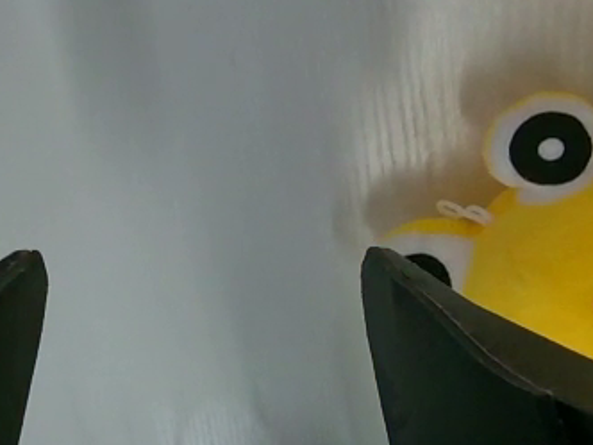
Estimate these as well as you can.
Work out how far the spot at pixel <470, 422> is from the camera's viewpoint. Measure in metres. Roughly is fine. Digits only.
0.09
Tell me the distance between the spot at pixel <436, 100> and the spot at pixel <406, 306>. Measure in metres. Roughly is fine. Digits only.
0.17
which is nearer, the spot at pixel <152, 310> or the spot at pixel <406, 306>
spot at pixel <406, 306>
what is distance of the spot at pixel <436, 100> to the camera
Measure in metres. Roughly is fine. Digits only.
0.28
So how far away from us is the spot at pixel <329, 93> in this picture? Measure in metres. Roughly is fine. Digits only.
0.28
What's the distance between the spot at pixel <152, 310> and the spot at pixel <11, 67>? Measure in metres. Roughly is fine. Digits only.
0.13
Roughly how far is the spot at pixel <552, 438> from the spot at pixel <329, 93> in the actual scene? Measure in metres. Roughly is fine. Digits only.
0.21
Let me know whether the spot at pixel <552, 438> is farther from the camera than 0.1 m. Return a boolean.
false
